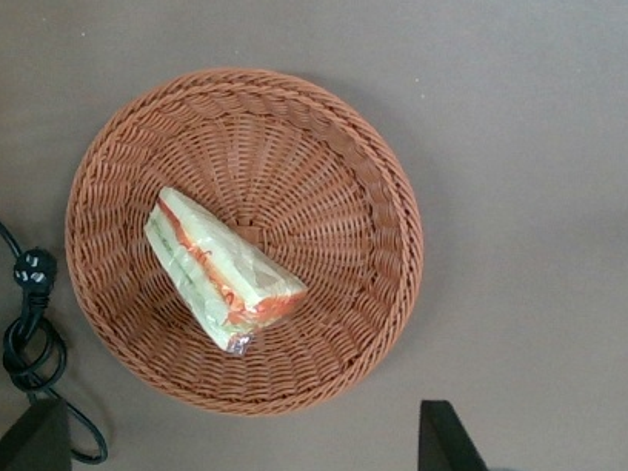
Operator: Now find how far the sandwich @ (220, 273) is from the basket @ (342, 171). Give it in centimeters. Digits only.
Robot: 14.1
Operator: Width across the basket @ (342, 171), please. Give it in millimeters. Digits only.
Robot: 294
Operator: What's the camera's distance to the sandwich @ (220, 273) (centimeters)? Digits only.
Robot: 44.1
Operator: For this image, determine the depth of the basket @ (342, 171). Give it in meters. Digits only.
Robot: 0.508
